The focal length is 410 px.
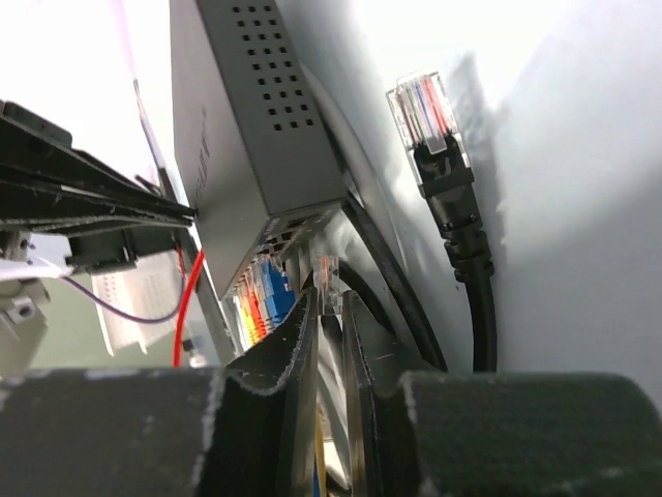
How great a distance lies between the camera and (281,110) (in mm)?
121

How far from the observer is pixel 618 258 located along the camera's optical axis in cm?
6.9

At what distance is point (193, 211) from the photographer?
241 millimetres

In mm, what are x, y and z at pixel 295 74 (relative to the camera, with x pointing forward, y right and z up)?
(125, -13, 55)

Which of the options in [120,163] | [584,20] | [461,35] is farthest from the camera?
[120,163]

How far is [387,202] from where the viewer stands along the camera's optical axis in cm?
12.6

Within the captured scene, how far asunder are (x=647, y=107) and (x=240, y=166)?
0.100 m

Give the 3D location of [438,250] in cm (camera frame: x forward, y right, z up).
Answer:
(11.0, 2.8, 0.0)

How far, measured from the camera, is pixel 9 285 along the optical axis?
94.6 cm

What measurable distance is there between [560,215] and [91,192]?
0.209 metres

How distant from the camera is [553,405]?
0.106 feet

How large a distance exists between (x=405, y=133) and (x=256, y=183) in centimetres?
4.5

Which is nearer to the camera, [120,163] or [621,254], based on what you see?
[621,254]

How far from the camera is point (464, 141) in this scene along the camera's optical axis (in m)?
0.093

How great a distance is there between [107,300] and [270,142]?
856 mm

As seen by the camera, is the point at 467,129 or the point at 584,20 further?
the point at 467,129

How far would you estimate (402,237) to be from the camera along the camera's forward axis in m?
0.123
